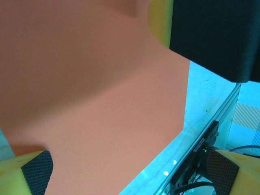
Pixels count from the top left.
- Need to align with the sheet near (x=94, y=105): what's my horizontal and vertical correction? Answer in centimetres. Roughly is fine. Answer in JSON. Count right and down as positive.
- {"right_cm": -2, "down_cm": -2}
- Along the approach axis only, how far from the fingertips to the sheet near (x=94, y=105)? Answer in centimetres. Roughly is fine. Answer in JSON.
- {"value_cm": 3}
